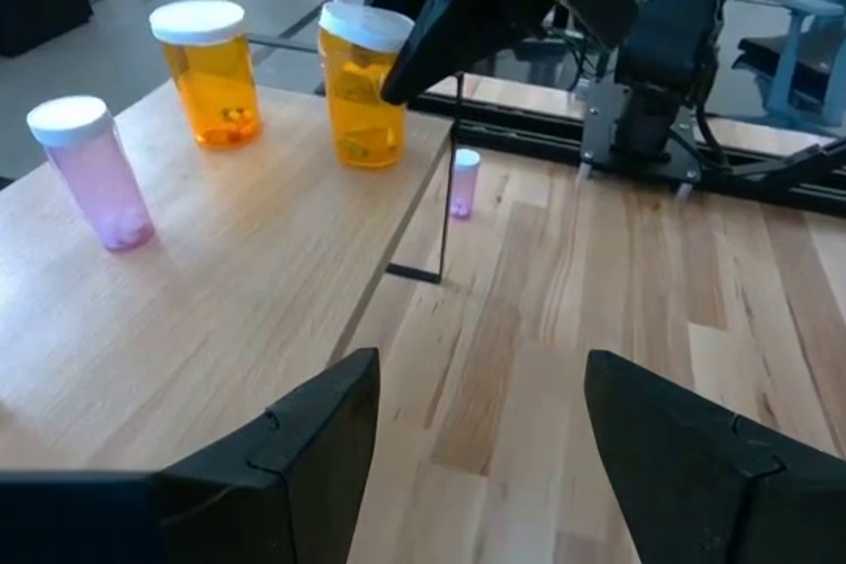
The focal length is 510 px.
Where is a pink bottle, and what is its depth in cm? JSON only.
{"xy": [93, 169], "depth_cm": 19.9}
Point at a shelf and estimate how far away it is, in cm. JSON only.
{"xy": [226, 298], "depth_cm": 21.0}
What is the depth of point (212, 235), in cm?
23.6
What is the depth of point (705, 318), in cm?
41.8
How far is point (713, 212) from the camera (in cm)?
52.2
